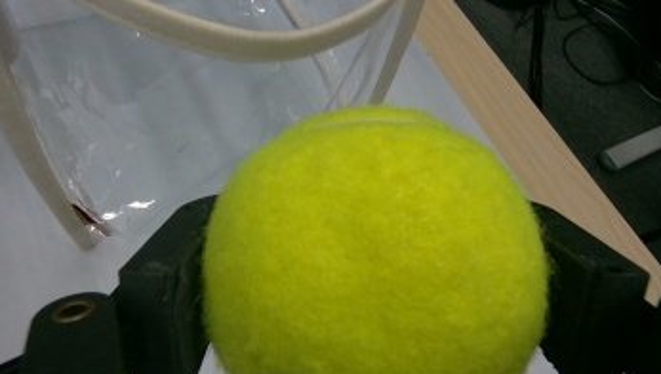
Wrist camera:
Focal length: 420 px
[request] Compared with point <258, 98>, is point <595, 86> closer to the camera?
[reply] nope
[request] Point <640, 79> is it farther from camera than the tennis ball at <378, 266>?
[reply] yep
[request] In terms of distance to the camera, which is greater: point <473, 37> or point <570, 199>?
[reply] point <473, 37>
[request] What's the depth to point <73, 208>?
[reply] approx. 23.1 centimetres
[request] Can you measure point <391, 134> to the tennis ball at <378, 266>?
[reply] approx. 2.1 centimetres
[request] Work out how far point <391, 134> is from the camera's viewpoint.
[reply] approx. 6.6 centimetres
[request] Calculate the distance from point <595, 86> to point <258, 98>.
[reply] approx. 142.7 centimetres
